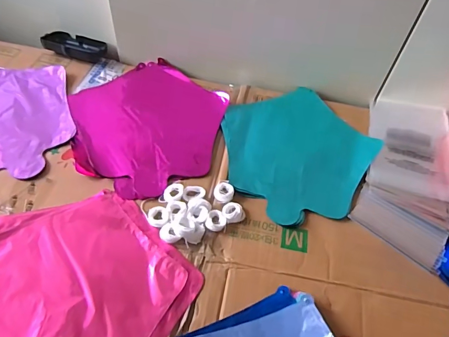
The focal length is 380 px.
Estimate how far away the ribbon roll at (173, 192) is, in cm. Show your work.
Edge pixels: (163, 192), (183, 192)
Physical size ~ 2.6 cm
Size in pixels = 183 - 163 = 20 px
Distance from the camera = focal length * physical size / size in pixels = 380 * 2.6 / 20 = 49.4 cm
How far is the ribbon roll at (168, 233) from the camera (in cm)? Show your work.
Edge pixels: (163, 225), (175, 242)
Physical size ~ 2.6 cm
Size in pixels = sqrt((175 - 163)**2 + (242 - 225)**2) = 21 px
Distance from the camera = focal length * physical size / size in pixels = 380 * 2.6 / 21 = 47.0 cm
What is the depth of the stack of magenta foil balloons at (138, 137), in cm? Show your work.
Edge pixels: (68, 103), (228, 103)
Physical size ~ 24.3 cm
Size in pixels = 228 - 68 = 160 px
Distance from the camera = focal length * physical size / size in pixels = 380 * 24.3 / 160 = 57.7 cm
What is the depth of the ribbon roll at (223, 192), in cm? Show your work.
Edge pixels: (224, 181), (224, 204)
Physical size ~ 3.0 cm
Size in pixels = 204 - 181 = 23 px
Distance from the camera = focal length * physical size / size in pixels = 380 * 3.0 / 23 = 49.6 cm
